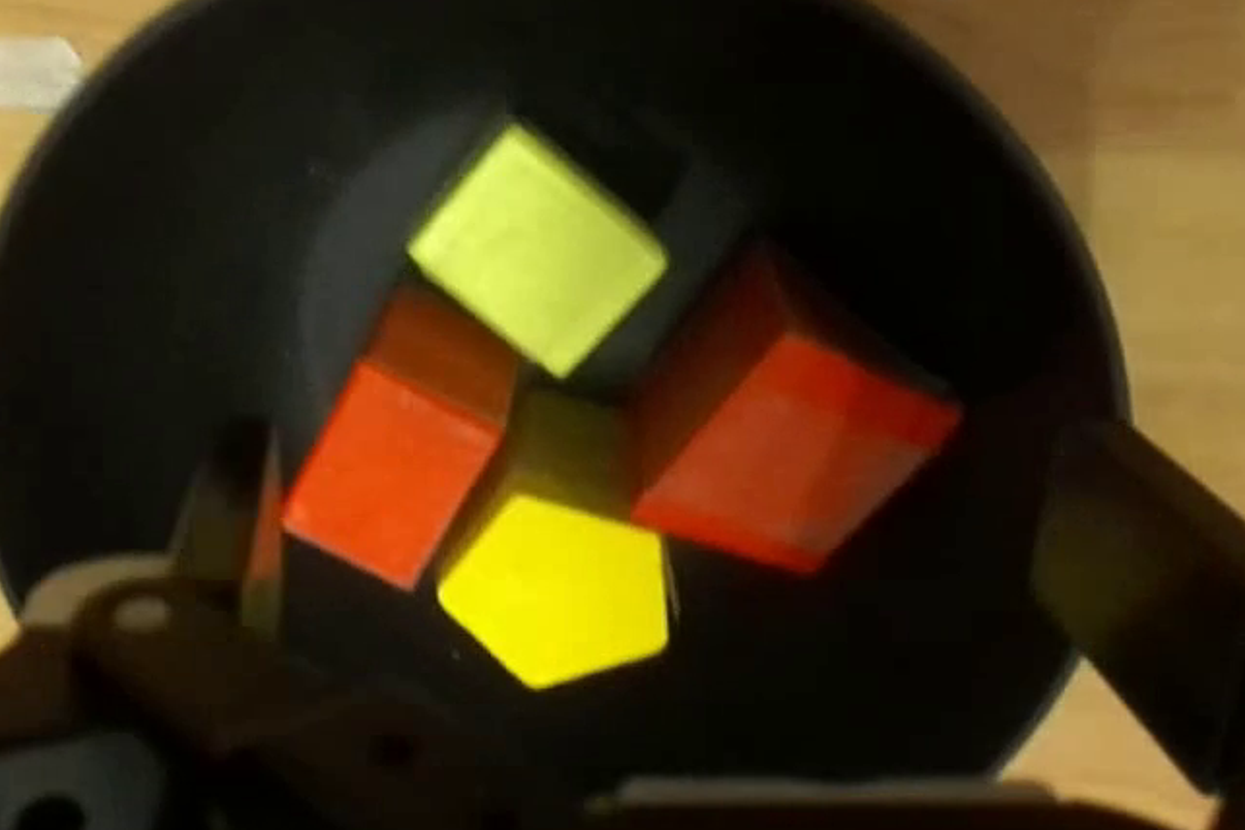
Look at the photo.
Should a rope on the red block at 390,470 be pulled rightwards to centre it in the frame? yes
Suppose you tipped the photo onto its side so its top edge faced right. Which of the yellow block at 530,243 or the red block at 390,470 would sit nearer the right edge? the yellow block
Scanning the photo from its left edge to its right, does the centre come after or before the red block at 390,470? after
